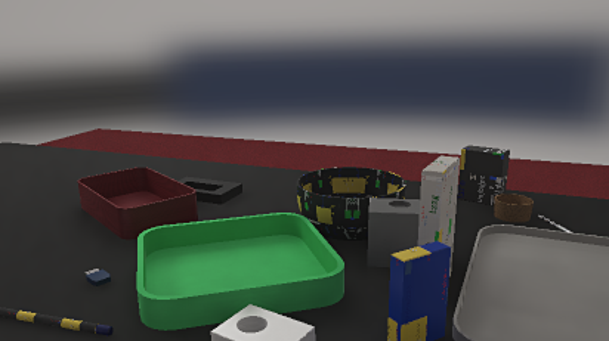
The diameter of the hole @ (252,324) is 2.7 cm.
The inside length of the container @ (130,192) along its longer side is 18.3 cm.
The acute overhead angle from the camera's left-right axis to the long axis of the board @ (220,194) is 24°.
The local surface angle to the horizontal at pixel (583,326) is 0°.
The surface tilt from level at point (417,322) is 90°.
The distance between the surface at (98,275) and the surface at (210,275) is 12.1 cm.
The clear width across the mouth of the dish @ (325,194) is 13.7 cm.
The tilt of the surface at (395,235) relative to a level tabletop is 90°.
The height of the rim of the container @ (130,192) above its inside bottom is 4.1 cm.
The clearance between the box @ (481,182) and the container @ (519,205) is 1.6 cm.
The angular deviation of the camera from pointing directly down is 74°.
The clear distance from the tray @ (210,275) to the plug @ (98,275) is 3.1 cm.
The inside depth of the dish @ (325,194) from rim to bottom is 5.7 cm.
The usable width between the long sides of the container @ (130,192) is 11.0 cm.
